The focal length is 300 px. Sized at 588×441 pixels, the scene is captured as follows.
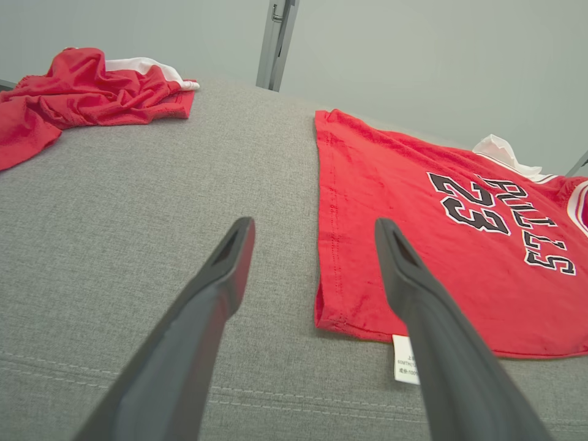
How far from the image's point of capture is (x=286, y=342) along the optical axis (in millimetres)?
201

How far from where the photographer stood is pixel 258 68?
74.5cm

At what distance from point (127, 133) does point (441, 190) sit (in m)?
0.33

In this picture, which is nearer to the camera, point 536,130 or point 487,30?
point 487,30

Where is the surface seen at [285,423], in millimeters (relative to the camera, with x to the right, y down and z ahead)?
(-5, 124, 184)

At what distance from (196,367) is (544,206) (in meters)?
0.45

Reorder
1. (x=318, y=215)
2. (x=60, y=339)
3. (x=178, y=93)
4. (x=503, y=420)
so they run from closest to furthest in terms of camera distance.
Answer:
(x=503, y=420) → (x=60, y=339) → (x=318, y=215) → (x=178, y=93)

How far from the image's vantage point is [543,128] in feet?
2.59

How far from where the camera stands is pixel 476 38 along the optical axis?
2.186ft

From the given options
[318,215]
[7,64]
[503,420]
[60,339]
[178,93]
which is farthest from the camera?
[7,64]

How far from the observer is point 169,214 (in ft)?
0.77

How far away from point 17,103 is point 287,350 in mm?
299

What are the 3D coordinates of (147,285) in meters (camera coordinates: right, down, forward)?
(-0.096, 0.043, 0.201)

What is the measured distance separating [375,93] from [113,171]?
0.70m

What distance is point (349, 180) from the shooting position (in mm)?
303

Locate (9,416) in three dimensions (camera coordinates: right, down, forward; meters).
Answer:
(-0.163, 0.113, 0.169)

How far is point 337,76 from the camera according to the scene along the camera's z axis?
0.75 metres

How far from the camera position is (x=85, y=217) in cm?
21.8

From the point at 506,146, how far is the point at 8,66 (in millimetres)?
1171

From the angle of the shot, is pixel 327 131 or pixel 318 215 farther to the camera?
pixel 327 131

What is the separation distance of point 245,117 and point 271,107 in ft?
0.20

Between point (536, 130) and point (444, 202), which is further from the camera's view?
point (536, 130)

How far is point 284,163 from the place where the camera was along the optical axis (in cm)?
30.4
